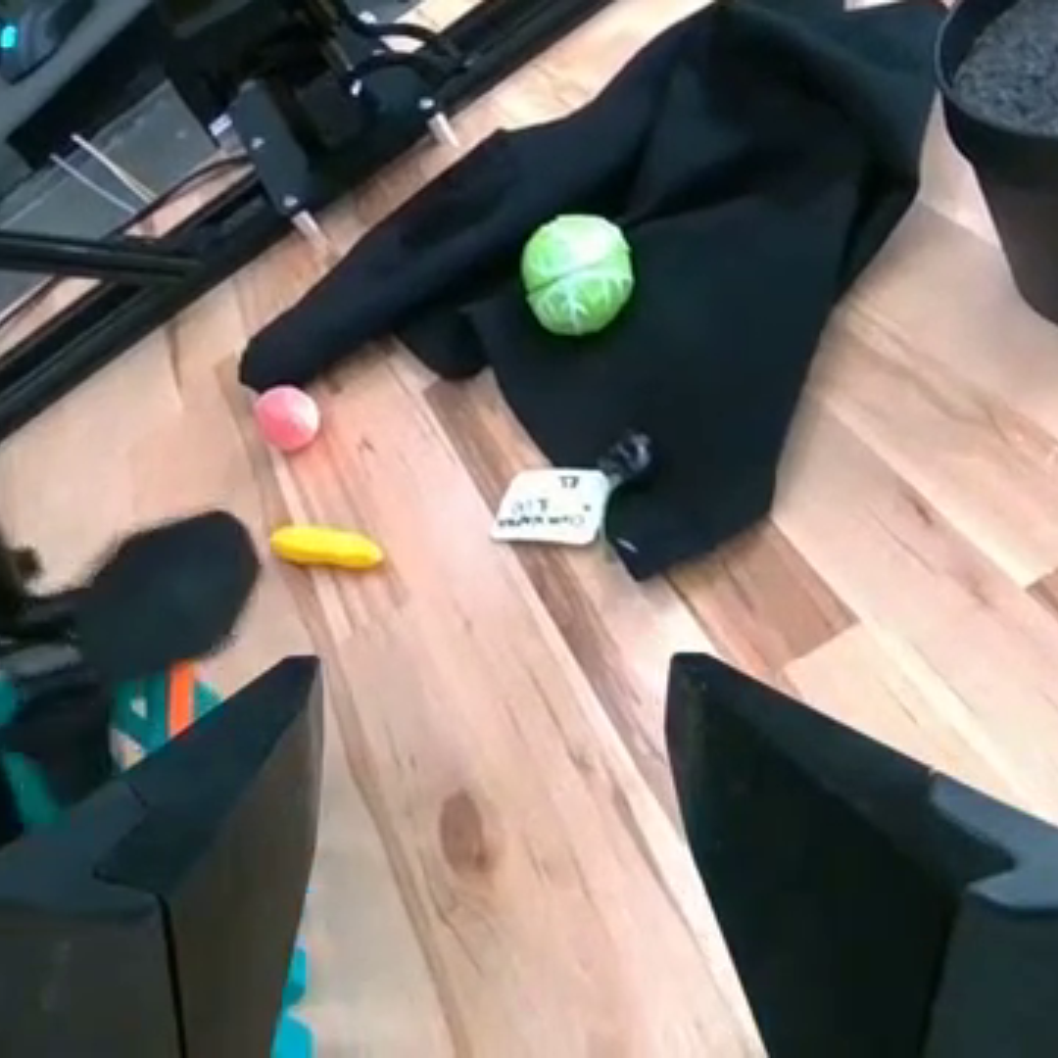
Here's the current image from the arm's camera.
[request] Suppose the picture is mirrored top-to-bottom. Is the lime-green ball at (x=580, y=265) then to the left or right of the pink ball at (x=286, y=407)?
[reply] right
[request] Suppose a pointer is wrongly resting on the pink ball at (x=286, y=407) instead of the lime-green ball at (x=580, y=265). To fix it, should it slide right or left in the picture?
[reply] right
